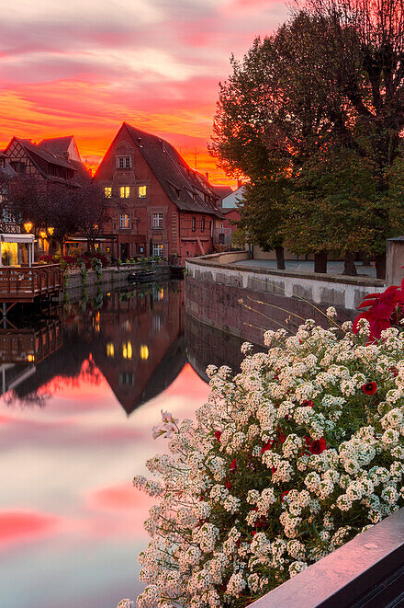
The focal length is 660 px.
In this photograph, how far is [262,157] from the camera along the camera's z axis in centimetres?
2762

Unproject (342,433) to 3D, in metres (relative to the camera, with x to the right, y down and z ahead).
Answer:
(0.44, 0.41, 2.05)

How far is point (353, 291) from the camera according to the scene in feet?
47.7

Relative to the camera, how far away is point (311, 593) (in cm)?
104

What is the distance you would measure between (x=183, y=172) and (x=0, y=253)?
41.5 m

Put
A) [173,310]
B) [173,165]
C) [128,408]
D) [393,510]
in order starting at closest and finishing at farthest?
[393,510] → [128,408] → [173,310] → [173,165]

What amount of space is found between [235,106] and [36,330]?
40.7 feet

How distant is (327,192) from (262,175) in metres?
9.29

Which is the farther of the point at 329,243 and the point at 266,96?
the point at 266,96

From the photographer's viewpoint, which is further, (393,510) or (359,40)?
(359,40)

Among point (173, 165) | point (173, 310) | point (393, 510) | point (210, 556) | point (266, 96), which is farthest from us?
point (173, 165)

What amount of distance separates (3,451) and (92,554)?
478 cm

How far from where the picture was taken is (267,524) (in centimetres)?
209

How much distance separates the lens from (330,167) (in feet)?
60.6

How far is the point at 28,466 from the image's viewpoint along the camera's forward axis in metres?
11.8

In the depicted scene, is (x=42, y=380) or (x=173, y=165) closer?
(x=42, y=380)

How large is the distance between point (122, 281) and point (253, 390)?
49837 mm

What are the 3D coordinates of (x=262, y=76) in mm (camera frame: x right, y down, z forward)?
(2423, -9113, 26206)

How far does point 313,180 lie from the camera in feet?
62.9

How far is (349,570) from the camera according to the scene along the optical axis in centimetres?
111

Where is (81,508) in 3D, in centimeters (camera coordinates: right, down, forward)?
(-177, 301, 991)

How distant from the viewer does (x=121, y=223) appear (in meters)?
65.9

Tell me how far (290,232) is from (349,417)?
17.6 metres
